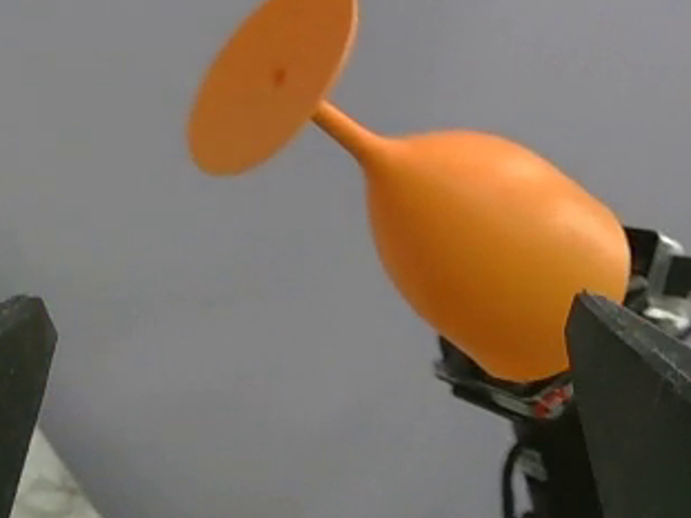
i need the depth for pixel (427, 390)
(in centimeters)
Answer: Approximately 80 cm.
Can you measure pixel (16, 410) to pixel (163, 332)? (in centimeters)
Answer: Approximately 73 cm.
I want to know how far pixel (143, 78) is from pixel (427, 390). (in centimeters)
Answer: Approximately 39 cm.
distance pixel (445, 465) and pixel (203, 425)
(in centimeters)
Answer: Approximately 24 cm.
